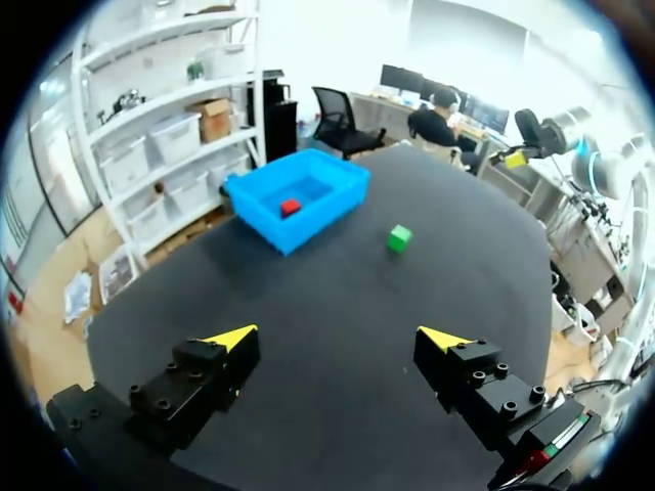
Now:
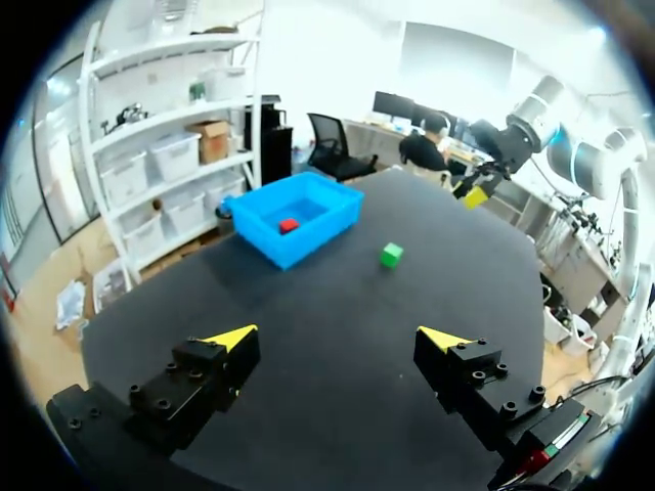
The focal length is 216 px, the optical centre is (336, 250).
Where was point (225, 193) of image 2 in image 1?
[229, 171]
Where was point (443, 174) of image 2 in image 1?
[453, 150]
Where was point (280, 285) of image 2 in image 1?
[282, 272]
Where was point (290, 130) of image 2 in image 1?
[294, 104]
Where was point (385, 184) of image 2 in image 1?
[393, 160]
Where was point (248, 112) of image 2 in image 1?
[250, 88]
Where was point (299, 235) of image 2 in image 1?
[301, 218]
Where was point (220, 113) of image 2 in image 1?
[221, 90]
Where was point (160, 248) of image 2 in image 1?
[164, 230]
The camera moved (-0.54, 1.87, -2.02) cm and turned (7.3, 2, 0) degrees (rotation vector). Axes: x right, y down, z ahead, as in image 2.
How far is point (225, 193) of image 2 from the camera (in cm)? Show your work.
Match in image 1: (229, 171)
Lens distortion: too large to triangulate
Depth ≈ 135.1 cm
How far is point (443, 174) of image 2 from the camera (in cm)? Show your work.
Match in image 1: (453, 150)
Lens distortion: too large to triangulate
Depth ≈ 151.6 cm
